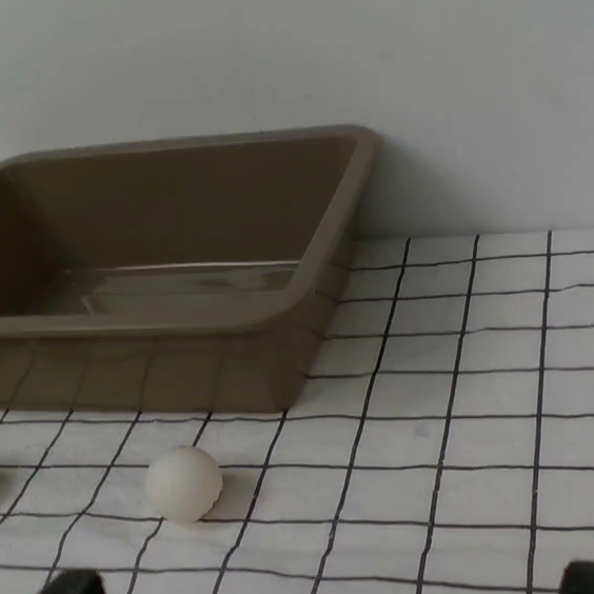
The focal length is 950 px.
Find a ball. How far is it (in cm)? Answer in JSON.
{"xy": [185, 473], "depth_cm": 47.9}
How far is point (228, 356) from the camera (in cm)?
52.2
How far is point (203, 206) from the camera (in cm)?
69.3
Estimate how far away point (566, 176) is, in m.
0.623
